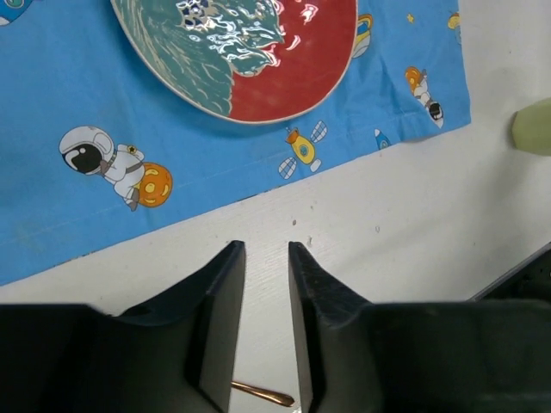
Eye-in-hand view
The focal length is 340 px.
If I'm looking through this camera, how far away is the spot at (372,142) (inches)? 14.4 in.
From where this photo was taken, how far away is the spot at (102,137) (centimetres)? 25.4 cm.
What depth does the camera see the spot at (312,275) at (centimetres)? 10.0 cm.
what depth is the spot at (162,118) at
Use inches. 10.7 in.
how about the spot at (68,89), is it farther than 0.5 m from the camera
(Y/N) N.
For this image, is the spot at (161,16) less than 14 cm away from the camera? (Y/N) N.
